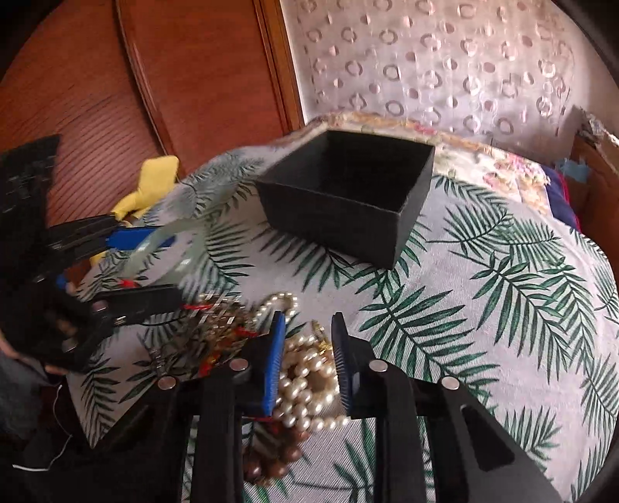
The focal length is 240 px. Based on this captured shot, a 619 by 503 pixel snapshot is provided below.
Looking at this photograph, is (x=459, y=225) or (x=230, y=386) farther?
(x=459, y=225)

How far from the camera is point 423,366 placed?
0.12 meters

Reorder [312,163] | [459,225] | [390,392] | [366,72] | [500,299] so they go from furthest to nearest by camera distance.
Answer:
[366,72], [312,163], [459,225], [500,299], [390,392]

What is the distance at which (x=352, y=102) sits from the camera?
172.9cm

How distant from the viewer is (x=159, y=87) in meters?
0.56

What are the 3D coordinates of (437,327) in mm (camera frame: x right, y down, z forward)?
(87, 45, 139)

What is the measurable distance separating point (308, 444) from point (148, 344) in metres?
0.16

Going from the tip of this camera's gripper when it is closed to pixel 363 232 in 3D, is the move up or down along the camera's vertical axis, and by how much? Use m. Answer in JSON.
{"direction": "up", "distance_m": 0.056}

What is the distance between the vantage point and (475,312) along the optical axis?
0.453ft

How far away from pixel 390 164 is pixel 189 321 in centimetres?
24.5

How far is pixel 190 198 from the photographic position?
322mm

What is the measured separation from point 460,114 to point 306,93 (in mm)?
1395

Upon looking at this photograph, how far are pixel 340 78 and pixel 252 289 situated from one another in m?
2.15

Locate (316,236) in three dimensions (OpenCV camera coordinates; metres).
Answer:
(0.006, -0.020, 0.199)

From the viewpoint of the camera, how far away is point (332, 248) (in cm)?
19.6

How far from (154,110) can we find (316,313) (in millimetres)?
907

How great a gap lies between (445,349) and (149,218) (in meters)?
0.41

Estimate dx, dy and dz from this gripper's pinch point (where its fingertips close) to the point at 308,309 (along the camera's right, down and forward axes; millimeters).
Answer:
(-1, -2, 39)

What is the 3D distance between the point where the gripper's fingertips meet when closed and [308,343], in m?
0.01

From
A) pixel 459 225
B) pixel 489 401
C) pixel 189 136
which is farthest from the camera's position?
pixel 189 136

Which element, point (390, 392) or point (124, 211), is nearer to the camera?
point (390, 392)

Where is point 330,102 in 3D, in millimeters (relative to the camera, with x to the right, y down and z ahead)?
(202, -1453, 1828)

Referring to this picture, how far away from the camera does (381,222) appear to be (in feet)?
0.47

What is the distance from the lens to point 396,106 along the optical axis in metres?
1.55

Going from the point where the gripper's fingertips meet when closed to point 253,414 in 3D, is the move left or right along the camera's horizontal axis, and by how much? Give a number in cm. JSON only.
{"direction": "left", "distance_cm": 1.9}

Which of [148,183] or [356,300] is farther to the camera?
[148,183]
